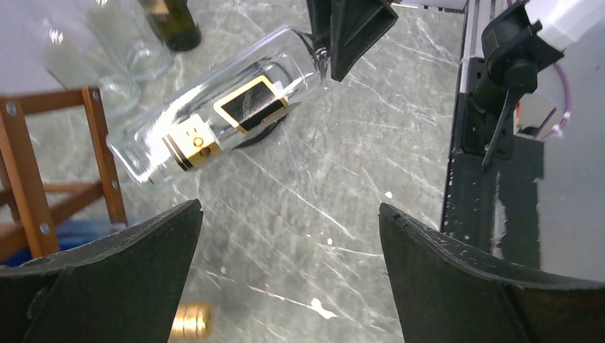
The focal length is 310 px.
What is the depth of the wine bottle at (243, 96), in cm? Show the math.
Physical span ≈ 20.1 cm
Opposite edges: (126, 169), (321, 48)
Span in the image = √((321 - 126)² + (169 - 48)²) = 229 px
Depth = focal length × physical span / span in the image = 310 × 20.1 / 229 = 27.2 cm
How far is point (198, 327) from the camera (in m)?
0.23
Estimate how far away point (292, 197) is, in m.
0.44
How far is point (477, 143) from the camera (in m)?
0.45
